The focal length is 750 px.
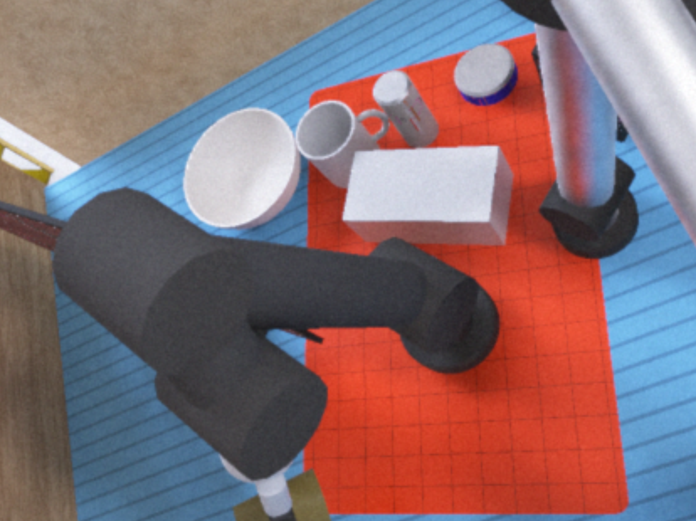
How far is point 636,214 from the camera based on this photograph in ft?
3.022

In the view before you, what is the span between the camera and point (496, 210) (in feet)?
3.164

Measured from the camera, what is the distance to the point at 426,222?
3.195ft

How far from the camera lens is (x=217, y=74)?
148.2cm

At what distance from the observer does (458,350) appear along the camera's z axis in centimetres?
95.1

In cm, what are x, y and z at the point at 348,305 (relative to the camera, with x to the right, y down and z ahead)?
(0.0, 4.1, 68.7)

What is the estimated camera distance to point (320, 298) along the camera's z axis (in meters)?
0.645

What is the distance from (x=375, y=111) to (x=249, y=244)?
52.6cm

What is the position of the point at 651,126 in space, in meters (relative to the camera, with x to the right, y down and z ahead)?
(0.169, -0.075, 0.429)

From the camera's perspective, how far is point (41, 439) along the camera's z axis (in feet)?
3.748

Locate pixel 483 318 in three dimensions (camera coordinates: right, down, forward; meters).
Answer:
(0.170, 0.073, 0.951)

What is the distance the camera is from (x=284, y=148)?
118.8 cm

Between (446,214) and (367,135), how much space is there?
0.674ft

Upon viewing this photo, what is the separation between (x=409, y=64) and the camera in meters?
1.168
